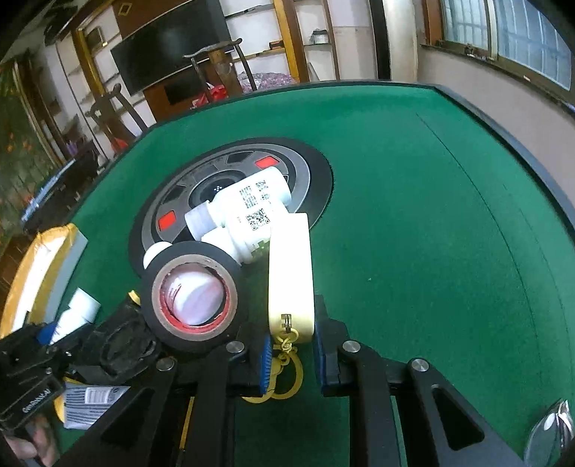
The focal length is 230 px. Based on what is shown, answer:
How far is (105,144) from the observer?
2023mm

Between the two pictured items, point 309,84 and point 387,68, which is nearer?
point 309,84

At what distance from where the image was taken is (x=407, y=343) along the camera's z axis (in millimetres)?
115

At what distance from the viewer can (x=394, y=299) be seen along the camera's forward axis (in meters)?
0.137

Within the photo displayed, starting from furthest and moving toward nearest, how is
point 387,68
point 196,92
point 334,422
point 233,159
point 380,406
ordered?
point 196,92, point 387,68, point 233,159, point 334,422, point 380,406

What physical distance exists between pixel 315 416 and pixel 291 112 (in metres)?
0.440

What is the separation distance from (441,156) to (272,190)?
0.718ft

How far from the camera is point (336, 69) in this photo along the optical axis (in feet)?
5.017

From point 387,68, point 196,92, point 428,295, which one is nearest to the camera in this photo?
point 428,295

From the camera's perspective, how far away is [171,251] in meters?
0.126

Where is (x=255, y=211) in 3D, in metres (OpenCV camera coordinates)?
(-0.024, -0.016, 0.169)

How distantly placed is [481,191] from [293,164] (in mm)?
221

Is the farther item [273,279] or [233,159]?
[233,159]

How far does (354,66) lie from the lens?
1.516 metres

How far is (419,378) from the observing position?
5.3 cm

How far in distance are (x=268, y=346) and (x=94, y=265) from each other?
0.962ft

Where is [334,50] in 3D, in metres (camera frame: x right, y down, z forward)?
(0.363, -1.455, 1.371)

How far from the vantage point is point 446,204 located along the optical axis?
180 mm

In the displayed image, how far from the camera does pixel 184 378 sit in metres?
0.059

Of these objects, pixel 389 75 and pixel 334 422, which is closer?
pixel 334 422

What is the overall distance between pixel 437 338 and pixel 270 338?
107 millimetres

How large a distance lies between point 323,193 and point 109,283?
0.255m

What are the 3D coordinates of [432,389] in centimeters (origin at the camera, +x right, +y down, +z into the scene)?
(4.5, 4.7, 4.8)
